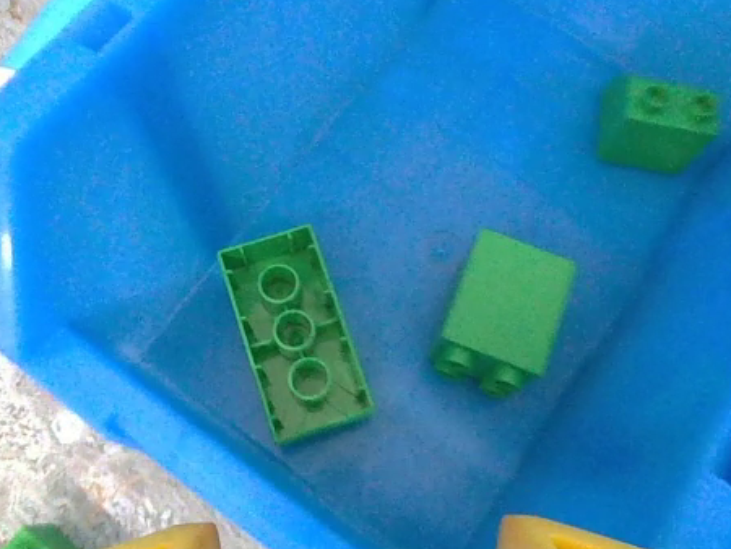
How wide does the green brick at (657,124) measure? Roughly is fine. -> 4 centimetres
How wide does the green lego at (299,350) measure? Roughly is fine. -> 3 centimetres
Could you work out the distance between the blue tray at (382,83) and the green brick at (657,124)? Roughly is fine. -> 10 centimetres
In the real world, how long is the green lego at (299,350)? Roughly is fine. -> 6 centimetres
